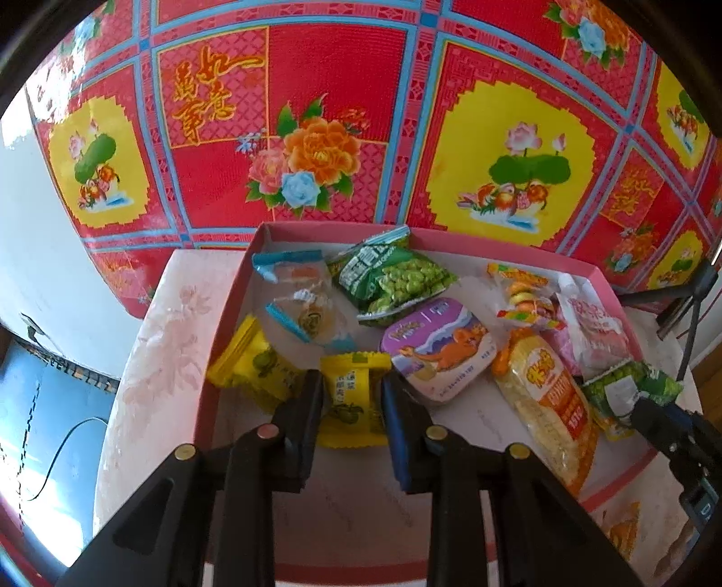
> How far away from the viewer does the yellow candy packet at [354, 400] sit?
approx. 110 mm
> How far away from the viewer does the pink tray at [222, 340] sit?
approx. 110 mm
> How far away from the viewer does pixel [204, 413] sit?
approx. 89 mm
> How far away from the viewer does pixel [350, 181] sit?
approx. 146 mm
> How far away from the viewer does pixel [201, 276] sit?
approx. 165 mm
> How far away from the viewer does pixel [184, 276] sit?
approx. 164 mm
